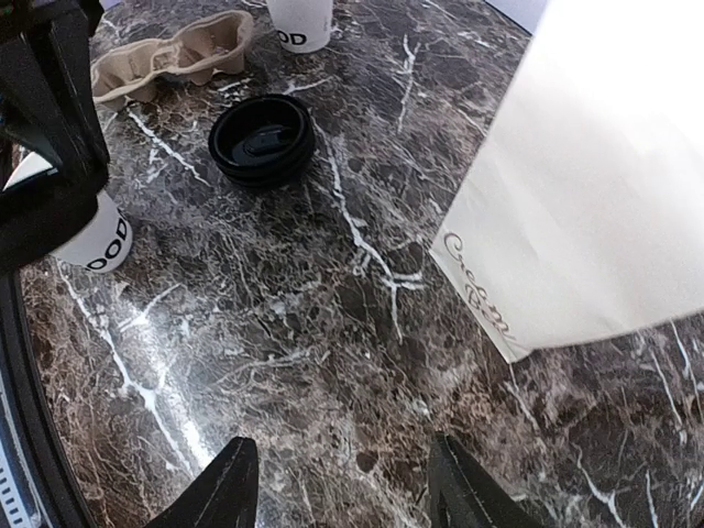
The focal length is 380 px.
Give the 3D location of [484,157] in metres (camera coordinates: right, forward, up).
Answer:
(0.069, 0.169, 0.052)

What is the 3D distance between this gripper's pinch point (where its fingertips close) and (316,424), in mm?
177

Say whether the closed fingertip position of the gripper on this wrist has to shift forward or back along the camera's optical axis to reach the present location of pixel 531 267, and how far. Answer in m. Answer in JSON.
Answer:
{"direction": "forward", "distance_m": 0.079}

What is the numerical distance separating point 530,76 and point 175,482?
336mm

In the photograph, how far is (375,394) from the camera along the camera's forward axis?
26.4 cm

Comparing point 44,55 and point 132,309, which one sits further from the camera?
point 132,309

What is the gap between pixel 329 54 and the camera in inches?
15.45

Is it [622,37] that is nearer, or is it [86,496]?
[622,37]

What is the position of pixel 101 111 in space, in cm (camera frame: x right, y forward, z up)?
(-30.4, 38.4, 19.4)

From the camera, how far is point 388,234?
1.010 feet

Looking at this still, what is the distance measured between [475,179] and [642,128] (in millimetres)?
106

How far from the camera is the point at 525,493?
22.9cm

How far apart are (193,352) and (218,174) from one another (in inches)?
6.52

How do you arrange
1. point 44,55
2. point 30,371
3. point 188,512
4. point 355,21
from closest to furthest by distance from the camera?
point 188,512
point 44,55
point 30,371
point 355,21

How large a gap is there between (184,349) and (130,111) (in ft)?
0.98

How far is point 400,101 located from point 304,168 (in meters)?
0.13

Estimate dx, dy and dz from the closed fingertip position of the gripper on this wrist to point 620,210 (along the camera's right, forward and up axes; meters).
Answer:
(0.097, 0.013, 0.071)

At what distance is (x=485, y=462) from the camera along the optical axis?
0.24m

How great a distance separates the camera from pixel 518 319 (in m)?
0.20

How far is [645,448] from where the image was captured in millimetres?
230

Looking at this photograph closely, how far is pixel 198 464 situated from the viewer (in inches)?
9.73

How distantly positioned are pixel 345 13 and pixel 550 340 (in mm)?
458

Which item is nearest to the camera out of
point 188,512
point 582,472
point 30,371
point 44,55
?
point 188,512

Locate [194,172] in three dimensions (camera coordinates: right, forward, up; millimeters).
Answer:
(-143, 340, 90)

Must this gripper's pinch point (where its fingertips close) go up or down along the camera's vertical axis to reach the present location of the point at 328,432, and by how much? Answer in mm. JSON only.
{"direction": "down", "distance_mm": 70}

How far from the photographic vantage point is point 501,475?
0.24 metres
